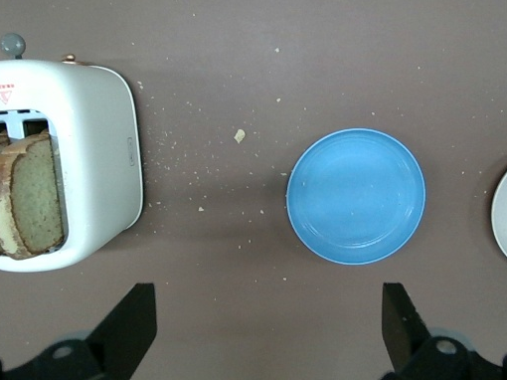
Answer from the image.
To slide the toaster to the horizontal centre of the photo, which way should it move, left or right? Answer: right
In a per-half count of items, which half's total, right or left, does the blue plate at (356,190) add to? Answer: right
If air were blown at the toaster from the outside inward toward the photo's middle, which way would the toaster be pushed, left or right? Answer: right
